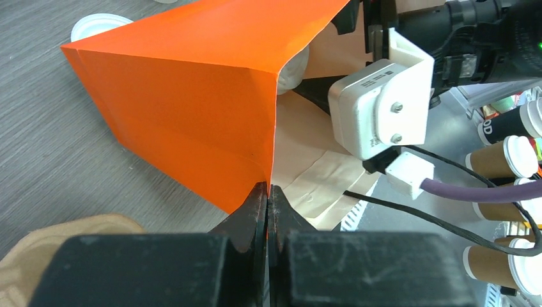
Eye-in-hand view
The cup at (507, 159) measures 8 centimetres across.
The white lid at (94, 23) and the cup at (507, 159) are 75 centimetres apart.
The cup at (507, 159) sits 56 centimetres from the camera.
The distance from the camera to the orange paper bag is 14 centimetres.
